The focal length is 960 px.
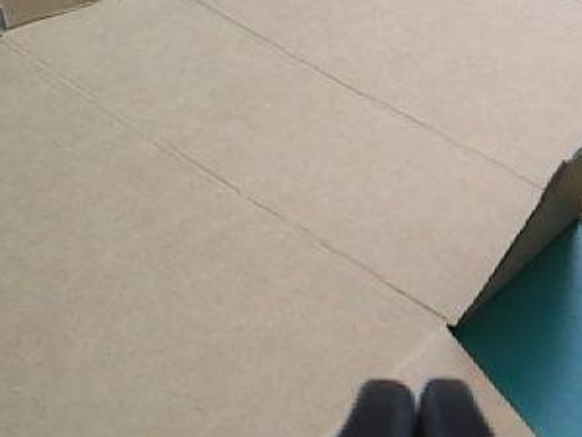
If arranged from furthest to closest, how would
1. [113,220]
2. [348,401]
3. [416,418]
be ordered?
[113,220], [348,401], [416,418]

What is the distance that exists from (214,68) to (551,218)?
0.20m

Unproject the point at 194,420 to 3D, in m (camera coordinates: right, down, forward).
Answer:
(-0.030, 0.065, 0.317)

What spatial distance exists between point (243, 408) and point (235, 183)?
11.6cm

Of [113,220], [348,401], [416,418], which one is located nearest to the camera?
[416,418]

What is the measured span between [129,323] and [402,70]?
20.7cm

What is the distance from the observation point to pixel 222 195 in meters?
0.40

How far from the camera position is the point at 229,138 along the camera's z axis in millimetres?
430

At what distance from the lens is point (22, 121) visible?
43.1cm

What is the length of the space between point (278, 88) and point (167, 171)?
0.08 meters

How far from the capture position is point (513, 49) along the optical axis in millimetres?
502

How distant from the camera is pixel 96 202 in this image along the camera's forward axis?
39.4 centimetres

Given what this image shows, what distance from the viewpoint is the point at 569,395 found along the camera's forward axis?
330mm

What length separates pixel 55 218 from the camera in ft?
1.27

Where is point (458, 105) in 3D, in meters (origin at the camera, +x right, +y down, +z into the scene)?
(0.081, -0.055, 0.460)

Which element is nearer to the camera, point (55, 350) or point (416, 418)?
point (416, 418)

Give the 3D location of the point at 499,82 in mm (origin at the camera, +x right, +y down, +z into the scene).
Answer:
(106, -69, 477)

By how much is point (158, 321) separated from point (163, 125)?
11.7 centimetres

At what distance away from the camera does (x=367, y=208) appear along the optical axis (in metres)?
0.40

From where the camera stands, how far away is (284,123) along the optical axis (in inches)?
17.37

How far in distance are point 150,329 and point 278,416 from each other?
0.06 meters

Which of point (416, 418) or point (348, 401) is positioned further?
point (348, 401)
